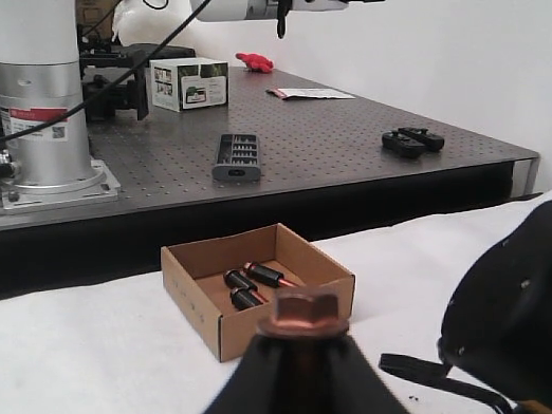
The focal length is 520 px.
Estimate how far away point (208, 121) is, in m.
1.008
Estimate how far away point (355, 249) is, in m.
0.665
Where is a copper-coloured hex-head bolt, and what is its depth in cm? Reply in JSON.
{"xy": [306, 312], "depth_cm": 10.8}
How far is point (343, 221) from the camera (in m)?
0.762
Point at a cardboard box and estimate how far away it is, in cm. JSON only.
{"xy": [186, 83], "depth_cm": 105.4}
